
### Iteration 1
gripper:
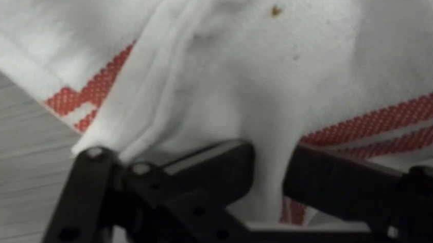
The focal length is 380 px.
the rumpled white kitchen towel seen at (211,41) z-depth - 0.126 m
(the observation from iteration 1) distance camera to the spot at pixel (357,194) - 0.133 m
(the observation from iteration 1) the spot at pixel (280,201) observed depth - 0.147 m

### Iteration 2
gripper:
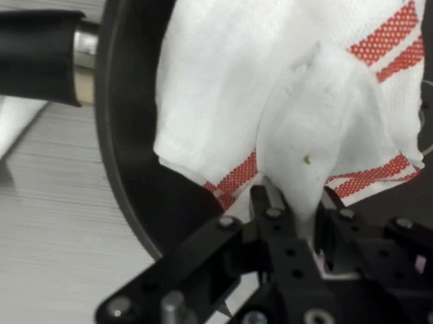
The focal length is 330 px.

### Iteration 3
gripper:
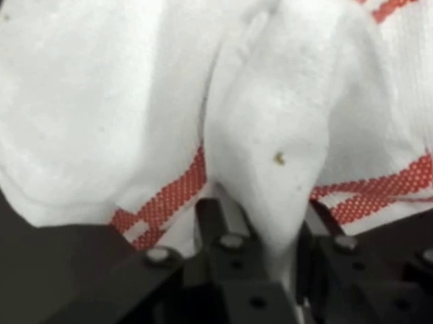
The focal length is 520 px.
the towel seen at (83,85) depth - 0.151 m
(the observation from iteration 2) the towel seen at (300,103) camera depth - 0.140 m
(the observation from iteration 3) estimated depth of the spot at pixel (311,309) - 0.142 m
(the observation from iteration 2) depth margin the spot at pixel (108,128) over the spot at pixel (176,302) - 0.068 m
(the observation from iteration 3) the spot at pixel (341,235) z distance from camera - 0.142 m
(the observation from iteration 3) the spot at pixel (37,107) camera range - 0.153 m
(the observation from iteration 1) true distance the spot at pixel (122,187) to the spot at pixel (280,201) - 0.063 m
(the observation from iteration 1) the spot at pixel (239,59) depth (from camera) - 0.130 m
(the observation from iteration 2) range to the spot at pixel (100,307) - 0.083 m
